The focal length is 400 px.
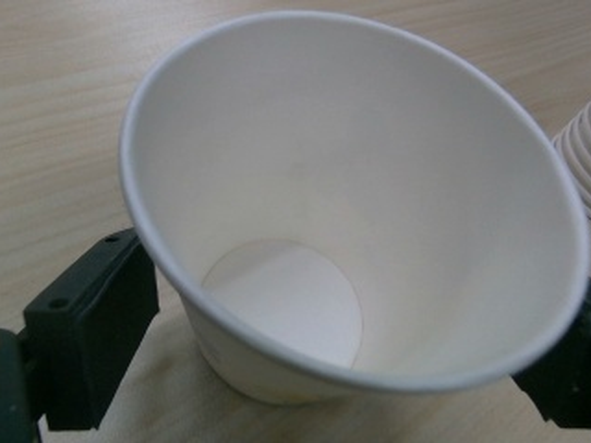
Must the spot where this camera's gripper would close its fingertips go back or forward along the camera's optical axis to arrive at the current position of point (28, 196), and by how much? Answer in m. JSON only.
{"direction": "forward", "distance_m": 0.022}

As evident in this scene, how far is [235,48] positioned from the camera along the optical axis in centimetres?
9.1

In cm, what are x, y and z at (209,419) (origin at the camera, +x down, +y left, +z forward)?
(5.6, 2.4, 11.1)

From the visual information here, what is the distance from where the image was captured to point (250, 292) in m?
0.133

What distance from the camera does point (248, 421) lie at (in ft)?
0.370

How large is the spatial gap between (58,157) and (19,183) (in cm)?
1.7

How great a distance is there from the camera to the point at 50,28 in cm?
18.6

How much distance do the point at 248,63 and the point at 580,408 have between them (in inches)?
3.68

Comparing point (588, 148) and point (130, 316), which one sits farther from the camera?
point (588, 148)

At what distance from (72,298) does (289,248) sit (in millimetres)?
88

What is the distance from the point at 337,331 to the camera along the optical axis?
0.390ft

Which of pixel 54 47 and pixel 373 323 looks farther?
pixel 54 47

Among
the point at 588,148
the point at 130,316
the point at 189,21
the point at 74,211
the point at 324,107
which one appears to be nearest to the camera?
the point at 130,316

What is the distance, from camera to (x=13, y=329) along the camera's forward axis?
4.39 inches

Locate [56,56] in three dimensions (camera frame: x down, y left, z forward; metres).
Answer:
(-0.076, 0.110, 0.177)

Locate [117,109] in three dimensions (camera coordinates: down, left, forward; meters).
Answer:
(-0.048, 0.076, 0.167)

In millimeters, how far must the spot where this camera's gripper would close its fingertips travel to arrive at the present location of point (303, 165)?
25

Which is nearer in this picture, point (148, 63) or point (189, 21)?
point (148, 63)

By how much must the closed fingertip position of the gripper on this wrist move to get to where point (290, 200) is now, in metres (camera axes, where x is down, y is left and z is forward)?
(-0.014, 0.003, 0.017)

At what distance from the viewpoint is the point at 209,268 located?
13.3 cm

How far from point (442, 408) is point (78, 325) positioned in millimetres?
112

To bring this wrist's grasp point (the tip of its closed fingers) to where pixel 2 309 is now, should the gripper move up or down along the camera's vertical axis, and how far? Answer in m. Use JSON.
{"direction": "down", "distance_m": 0.019}

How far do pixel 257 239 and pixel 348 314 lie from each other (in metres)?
0.041

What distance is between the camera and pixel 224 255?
0.447 ft

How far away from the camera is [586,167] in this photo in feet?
0.589

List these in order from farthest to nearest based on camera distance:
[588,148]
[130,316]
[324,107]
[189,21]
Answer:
[189,21] → [588,148] → [324,107] → [130,316]

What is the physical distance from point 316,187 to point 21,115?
12.5 centimetres
